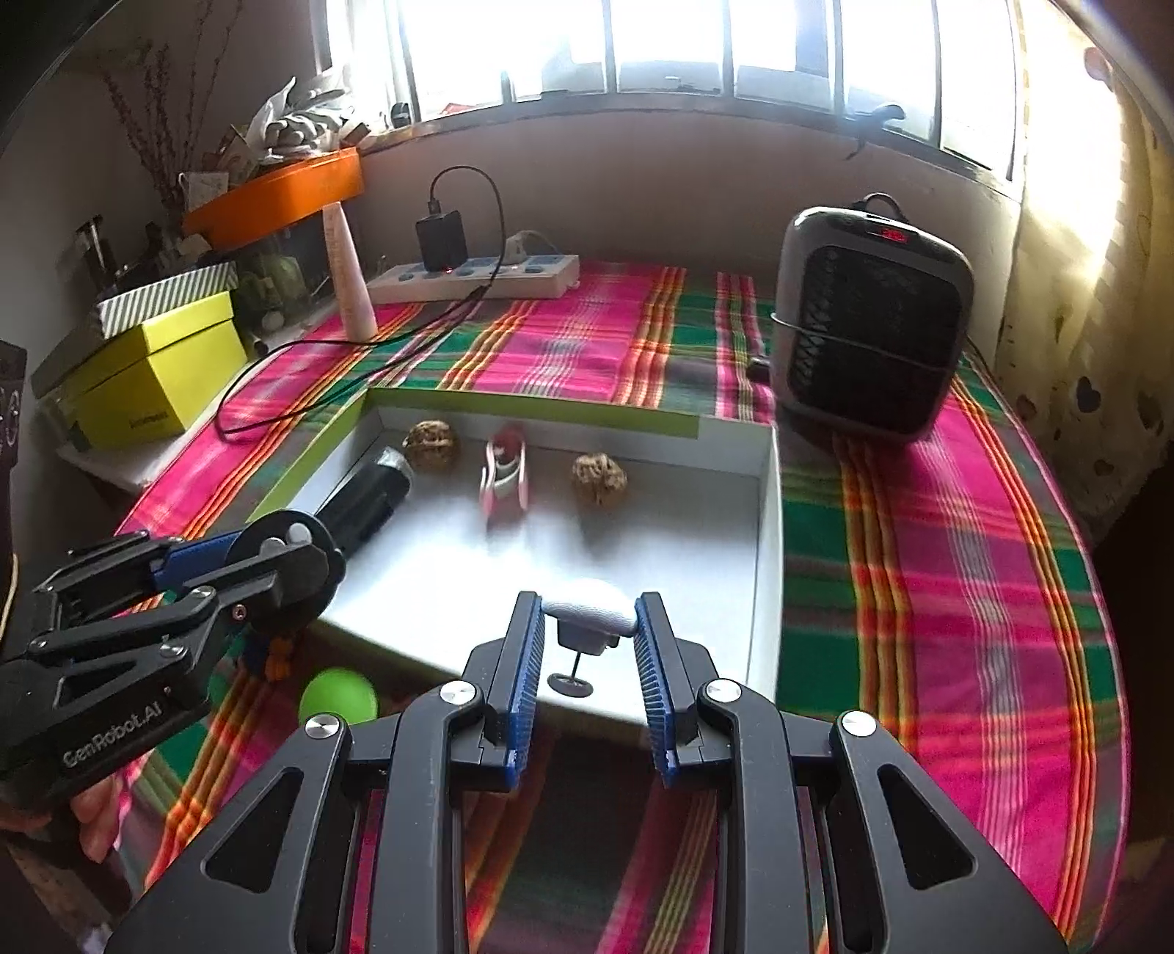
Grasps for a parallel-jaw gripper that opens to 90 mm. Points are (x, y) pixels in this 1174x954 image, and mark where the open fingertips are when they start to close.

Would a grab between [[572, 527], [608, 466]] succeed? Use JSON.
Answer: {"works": true}

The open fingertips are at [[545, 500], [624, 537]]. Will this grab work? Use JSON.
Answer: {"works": false, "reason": "slips"}

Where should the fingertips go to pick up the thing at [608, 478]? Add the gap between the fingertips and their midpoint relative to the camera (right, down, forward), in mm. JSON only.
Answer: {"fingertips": [[553, 499], [645, 494]], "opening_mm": 45, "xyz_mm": [8, 2, 218]}

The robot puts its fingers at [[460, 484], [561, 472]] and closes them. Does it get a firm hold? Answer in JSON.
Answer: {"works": true}

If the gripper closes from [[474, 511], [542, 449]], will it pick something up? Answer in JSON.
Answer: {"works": false, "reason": "blocked"}

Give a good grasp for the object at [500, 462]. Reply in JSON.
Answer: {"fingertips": [[470, 484], [552, 479]]}

